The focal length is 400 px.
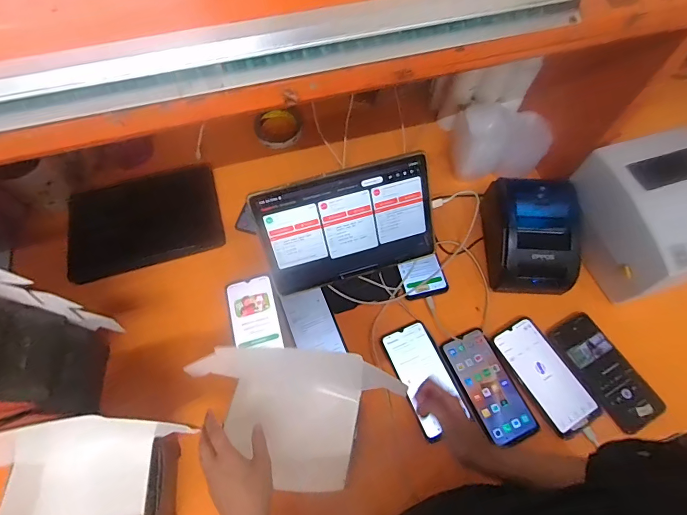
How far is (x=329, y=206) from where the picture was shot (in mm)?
560

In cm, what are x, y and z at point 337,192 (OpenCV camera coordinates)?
(-0.8, -9.1, 55.2)

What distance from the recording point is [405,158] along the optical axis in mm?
548

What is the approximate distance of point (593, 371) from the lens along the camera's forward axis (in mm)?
601

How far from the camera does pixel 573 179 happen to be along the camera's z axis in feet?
2.139

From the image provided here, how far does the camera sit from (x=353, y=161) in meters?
0.756

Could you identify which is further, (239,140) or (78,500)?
(239,140)

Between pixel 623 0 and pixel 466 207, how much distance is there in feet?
1.293

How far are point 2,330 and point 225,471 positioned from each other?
294mm

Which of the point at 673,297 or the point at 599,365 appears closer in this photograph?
the point at 599,365

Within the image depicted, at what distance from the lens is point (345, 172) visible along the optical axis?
21.25 inches

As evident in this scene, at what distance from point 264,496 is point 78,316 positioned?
332 mm

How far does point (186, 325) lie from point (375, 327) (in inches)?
12.62

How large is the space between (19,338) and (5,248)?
0.348 metres

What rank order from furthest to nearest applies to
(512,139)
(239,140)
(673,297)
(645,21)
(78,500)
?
(673,297), (239,140), (512,139), (78,500), (645,21)

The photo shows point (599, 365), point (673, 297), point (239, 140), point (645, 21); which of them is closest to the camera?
point (645, 21)

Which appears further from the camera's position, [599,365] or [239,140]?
[239,140]

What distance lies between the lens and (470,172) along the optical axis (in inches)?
29.22

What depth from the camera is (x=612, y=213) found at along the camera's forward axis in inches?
23.10

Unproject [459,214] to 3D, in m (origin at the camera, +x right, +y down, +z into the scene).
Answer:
(0.221, -0.081, 0.742)

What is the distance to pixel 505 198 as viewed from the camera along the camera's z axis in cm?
64.3

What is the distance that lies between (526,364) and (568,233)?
22.2 centimetres

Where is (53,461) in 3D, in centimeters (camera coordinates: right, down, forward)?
(-38.2, 27.0, 53.6)
